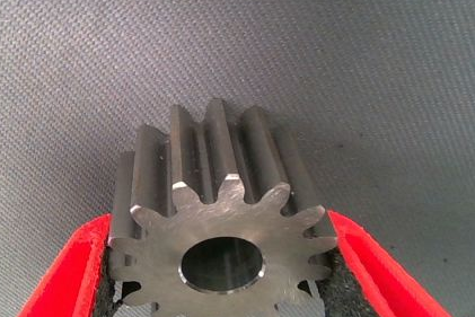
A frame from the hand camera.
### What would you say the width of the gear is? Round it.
4 cm

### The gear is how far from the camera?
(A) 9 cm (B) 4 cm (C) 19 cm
A

